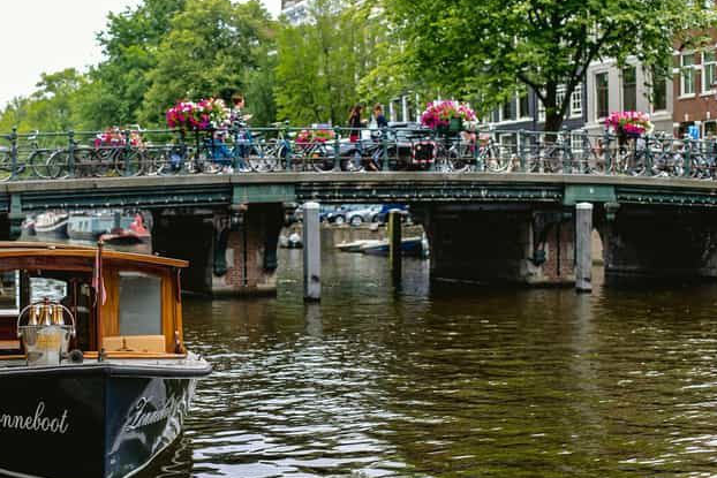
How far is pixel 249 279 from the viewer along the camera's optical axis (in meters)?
33.7

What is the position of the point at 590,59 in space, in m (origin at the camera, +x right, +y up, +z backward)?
(7.34, 5.68, -41.49)

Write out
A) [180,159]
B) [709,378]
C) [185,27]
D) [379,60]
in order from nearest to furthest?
[709,378], [180,159], [379,60], [185,27]

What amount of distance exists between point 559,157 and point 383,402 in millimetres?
18928

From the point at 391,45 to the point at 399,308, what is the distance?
1871 cm

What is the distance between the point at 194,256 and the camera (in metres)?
35.4

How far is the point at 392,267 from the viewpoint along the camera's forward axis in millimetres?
46167

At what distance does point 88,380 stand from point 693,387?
386 inches

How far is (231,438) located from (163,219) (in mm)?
22256

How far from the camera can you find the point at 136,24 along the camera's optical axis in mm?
77326

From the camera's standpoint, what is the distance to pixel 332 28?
66246 millimetres

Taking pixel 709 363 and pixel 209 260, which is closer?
pixel 709 363

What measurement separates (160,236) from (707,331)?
57.7ft

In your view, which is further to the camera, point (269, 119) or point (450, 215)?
point (269, 119)

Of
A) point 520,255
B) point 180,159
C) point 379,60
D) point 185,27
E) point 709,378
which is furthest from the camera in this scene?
point 185,27

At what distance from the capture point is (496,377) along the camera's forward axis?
63.1ft

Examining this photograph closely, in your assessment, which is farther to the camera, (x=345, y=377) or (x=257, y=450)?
(x=345, y=377)

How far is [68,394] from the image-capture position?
37.1 feet

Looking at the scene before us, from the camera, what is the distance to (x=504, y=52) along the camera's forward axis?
4069 centimetres

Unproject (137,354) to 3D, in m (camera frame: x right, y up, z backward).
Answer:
(-2.18, -1.14, -12.80)

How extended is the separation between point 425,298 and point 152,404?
21730mm

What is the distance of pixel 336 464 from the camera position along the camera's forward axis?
525 inches

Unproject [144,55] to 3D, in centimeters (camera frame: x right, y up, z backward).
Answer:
(-1220, 1046, -7419)
